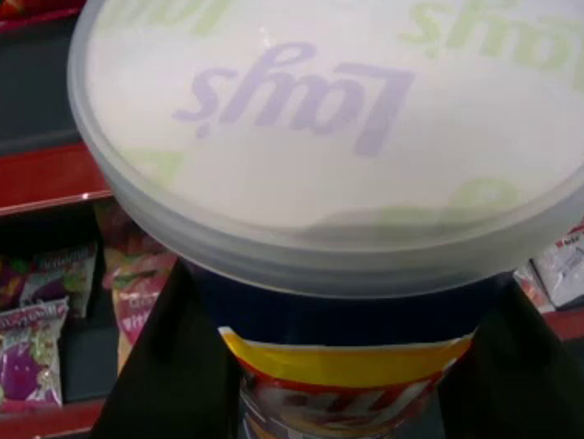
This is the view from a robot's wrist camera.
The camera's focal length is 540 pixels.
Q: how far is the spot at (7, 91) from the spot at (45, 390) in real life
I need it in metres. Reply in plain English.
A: Taking depth into account, the spot at (45, 390) and the spot at (7, 91) are 0.423 m apart.
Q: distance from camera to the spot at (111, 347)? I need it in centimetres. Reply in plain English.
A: The estimated depth of the spot at (111, 347) from the camera is 72.0 cm.
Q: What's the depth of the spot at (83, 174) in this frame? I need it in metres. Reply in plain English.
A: From the lens, the spot at (83, 174) is about 0.361 m away.
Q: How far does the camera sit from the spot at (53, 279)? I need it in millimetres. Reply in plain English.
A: The distance from the camera to the spot at (53, 279) is 789 mm.
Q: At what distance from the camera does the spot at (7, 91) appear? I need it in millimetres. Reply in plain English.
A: The estimated depth of the spot at (7, 91) from the camera is 406 mm.
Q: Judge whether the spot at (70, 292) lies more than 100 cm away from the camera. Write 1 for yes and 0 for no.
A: 0
